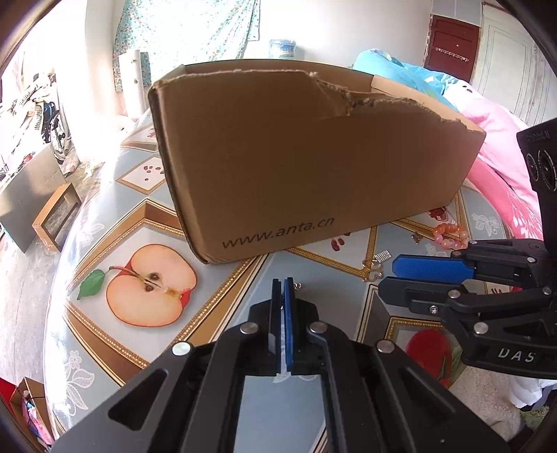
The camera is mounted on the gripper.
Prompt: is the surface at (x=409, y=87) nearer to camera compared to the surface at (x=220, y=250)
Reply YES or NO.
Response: NO.

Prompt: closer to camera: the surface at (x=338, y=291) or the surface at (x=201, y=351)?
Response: The surface at (x=201, y=351).

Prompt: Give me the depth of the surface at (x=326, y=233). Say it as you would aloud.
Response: Sixteen centimetres.

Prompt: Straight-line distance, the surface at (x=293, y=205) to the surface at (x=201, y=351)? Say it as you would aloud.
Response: Nine centimetres.

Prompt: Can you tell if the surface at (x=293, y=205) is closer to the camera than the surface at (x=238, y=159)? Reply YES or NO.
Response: NO.

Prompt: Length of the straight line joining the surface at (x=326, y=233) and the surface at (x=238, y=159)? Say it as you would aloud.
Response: Nine centimetres.

